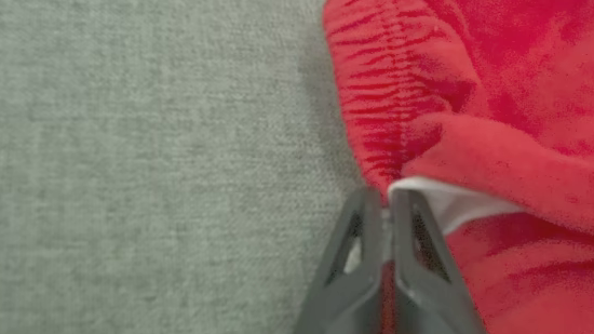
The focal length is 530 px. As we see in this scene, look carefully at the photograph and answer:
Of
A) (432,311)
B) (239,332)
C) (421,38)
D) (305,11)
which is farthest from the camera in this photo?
(305,11)

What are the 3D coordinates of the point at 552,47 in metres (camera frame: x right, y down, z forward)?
(0.069, -0.032, 0.135)

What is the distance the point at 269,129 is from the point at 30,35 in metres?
0.05

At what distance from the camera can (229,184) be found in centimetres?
11.1

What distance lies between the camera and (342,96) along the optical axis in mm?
120

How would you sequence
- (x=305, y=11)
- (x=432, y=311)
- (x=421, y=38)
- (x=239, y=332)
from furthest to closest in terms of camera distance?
(x=305, y=11) → (x=421, y=38) → (x=239, y=332) → (x=432, y=311)

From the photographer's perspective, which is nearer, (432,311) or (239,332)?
(432,311)

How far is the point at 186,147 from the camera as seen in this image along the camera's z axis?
0.11 m

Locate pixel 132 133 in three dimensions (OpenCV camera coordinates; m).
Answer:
(-0.033, -0.007, 0.112)

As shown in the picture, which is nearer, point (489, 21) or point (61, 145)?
point (61, 145)

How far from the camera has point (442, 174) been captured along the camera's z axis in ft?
0.34

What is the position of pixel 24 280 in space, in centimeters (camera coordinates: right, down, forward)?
(-4.6, 1.9, 9.4)

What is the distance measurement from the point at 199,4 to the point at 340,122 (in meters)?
0.05

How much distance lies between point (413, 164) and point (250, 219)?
3.5 centimetres

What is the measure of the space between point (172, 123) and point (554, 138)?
0.09m

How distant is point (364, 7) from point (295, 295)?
69mm

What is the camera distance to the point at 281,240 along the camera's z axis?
0.11 meters

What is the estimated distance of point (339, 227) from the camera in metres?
0.09

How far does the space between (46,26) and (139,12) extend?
20 millimetres

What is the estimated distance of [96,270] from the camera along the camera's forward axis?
9.7cm

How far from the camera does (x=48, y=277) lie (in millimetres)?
95

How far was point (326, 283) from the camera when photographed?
3.21 inches

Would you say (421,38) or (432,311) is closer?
(432,311)
